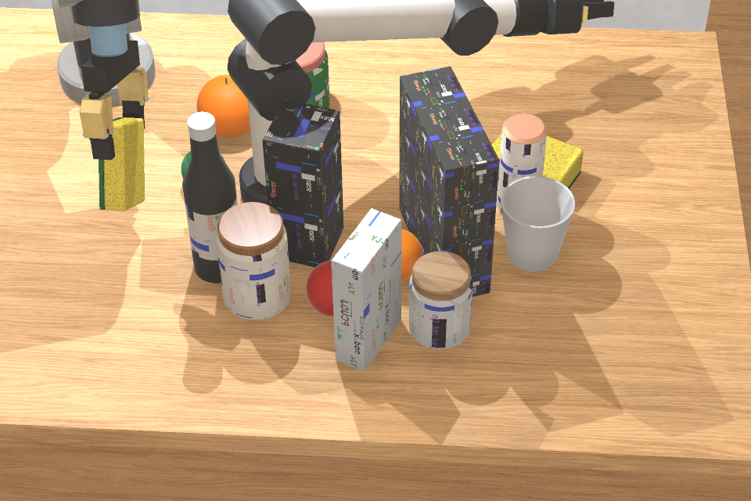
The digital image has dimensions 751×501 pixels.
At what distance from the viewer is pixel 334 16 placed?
1715mm

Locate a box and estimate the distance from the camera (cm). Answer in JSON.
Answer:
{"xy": [367, 289], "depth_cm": 159.4}

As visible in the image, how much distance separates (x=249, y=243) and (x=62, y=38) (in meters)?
0.464

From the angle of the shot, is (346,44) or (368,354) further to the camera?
(346,44)

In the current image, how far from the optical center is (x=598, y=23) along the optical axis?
2.270m

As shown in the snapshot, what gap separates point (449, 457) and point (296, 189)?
1.149 feet

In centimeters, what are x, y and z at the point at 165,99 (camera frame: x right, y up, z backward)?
(-28.3, 20.3, -200.9)

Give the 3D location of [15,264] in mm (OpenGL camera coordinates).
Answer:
(-435, -17, -1802)

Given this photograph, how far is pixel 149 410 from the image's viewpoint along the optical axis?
1648 millimetres

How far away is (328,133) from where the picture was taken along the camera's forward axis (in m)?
1.675

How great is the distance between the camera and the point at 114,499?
103.88 inches

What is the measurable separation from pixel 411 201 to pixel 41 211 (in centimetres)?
46.8

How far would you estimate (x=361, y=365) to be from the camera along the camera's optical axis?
5.501ft

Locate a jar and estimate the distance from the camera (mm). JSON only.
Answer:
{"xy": [253, 261], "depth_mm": 1659}

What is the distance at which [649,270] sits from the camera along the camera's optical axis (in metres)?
1.787

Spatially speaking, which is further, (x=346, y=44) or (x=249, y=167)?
(x=346, y=44)

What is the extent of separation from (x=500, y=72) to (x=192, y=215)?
54.7 cm

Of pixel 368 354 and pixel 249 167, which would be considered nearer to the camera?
pixel 368 354

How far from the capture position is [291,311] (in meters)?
1.746
